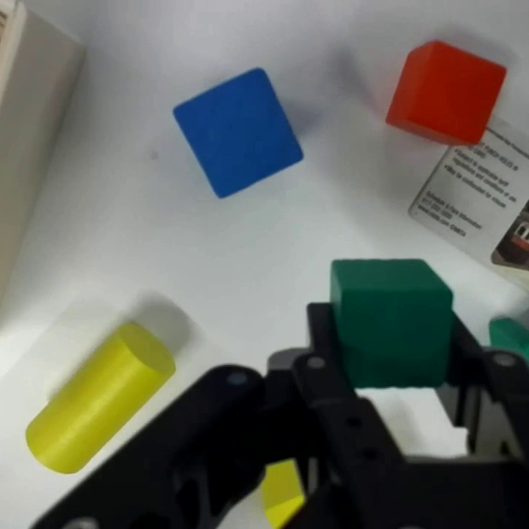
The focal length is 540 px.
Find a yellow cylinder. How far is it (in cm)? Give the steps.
Pixel: (100, 400)
Opposite edges: (38, 461), (156, 339)
Span in the image = √((156 − 38)² + (461 − 339)²) = 170 px
Physical span ≈ 6.6 cm
Depth = focal length × physical span ÷ span in the image = 540 × 6.6 ÷ 170 = 21.0 cm
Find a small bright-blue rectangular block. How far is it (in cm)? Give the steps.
Pixel: (239, 132)
Opposite edges: (215, 86), (262, 179)
Span in the image = √((262 − 215)² + (179 − 86)²) = 104 px
Physical span ≈ 3.0 cm
Depth = focal length × physical span ÷ span in the image = 540 × 3.0 ÷ 104 = 15.6 cm
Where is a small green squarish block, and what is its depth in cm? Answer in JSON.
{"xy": [392, 324], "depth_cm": 14.2}
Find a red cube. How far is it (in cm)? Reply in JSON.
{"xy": [447, 92], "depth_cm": 19.3}
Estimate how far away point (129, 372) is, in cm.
21.0
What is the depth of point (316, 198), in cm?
22.7
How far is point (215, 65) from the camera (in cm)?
21.1
